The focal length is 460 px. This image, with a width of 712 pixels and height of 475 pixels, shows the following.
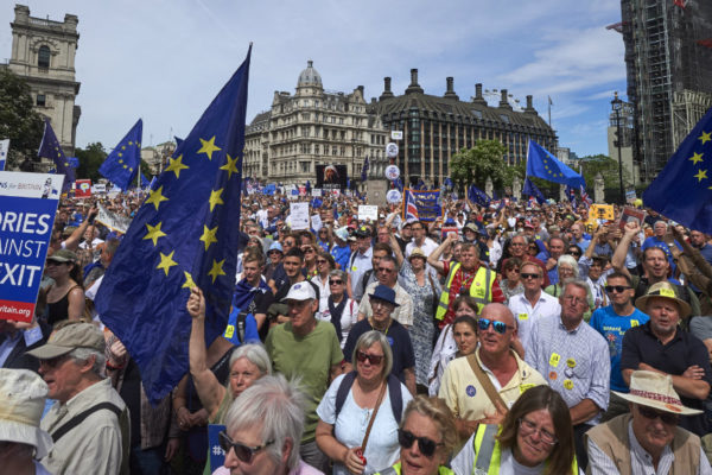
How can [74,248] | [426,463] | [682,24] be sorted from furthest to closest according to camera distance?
[682,24]
[74,248]
[426,463]

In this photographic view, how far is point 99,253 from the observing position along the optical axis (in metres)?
8.79

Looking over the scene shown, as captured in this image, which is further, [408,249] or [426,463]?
[408,249]

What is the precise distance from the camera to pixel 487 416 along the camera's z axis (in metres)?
3.17

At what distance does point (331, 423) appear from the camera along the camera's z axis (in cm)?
320

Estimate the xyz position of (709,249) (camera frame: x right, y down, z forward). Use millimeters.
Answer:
(5693, 201, 7355)

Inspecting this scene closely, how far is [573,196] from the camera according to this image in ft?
68.9

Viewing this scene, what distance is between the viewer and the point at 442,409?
256cm

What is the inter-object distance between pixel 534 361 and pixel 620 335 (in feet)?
3.41

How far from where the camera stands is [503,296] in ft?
18.5

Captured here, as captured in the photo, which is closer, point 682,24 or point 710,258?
point 710,258

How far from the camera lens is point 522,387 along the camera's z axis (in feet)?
10.7

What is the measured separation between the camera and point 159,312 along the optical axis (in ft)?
11.2

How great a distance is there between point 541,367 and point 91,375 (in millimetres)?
3438

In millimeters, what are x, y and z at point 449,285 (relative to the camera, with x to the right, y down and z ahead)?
(1173, 605, 5742)

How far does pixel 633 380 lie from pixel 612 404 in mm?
1523

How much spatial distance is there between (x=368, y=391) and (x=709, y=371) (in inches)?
105

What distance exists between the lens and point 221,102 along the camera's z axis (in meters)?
3.85

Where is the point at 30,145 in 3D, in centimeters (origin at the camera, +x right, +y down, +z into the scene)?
(-2892, -817, 4050)

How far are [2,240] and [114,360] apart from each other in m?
1.25

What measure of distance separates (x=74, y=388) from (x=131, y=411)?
0.97 metres

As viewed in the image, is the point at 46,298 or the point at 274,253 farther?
the point at 274,253

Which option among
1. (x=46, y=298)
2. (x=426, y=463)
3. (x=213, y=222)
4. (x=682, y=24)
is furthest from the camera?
(x=682, y=24)
